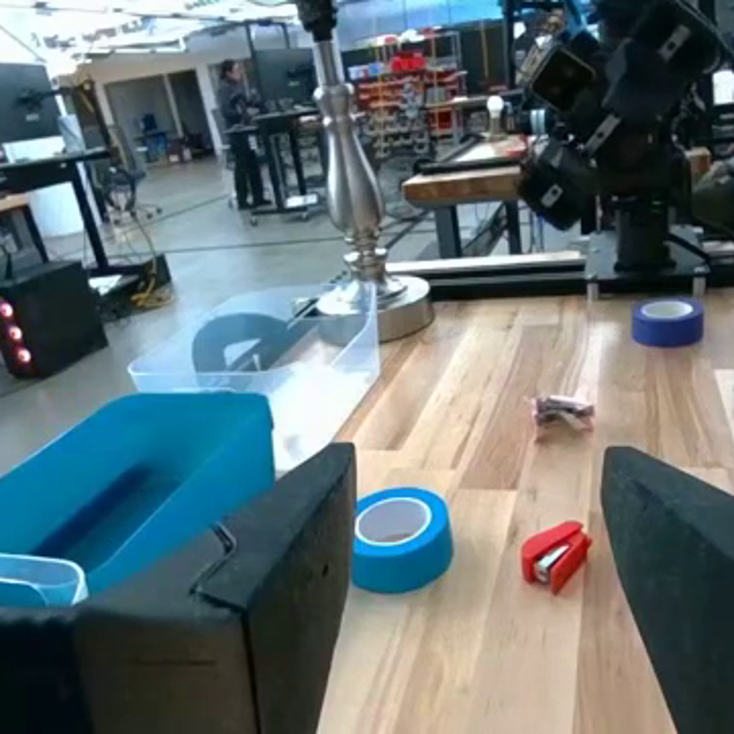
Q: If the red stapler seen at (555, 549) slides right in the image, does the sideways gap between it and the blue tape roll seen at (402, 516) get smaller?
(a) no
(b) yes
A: a
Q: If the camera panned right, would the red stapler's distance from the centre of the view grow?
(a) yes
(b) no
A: b
